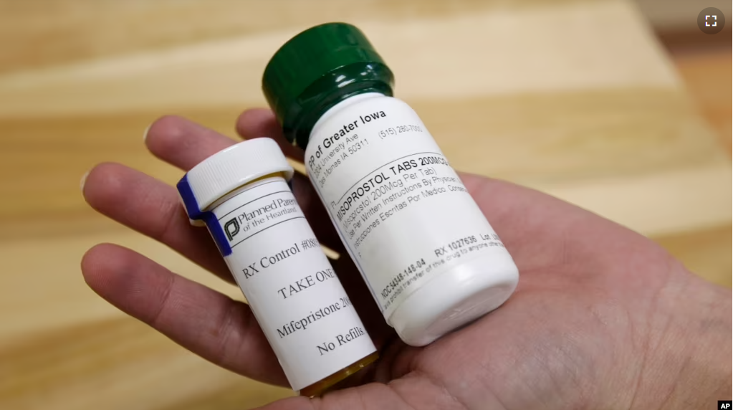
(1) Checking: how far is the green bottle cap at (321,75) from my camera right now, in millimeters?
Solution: 247
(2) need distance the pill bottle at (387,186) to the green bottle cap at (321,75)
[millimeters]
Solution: 34
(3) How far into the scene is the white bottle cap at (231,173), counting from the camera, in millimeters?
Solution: 243
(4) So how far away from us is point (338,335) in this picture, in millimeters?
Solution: 239
